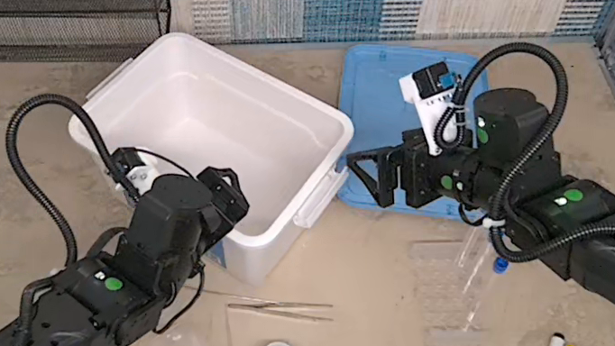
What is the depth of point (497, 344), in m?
0.89
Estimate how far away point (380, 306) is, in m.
0.92
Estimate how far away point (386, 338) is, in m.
0.88
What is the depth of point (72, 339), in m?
0.54
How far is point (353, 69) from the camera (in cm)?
120.1
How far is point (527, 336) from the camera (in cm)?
89.5
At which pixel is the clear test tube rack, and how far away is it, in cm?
(454, 307), 90.9 cm
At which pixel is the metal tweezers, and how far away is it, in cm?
(286, 308), 91.8 cm
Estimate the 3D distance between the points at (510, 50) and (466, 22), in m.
0.60
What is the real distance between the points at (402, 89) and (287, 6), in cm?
51.4
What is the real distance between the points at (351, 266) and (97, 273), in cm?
46.0
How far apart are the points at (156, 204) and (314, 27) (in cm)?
72.3
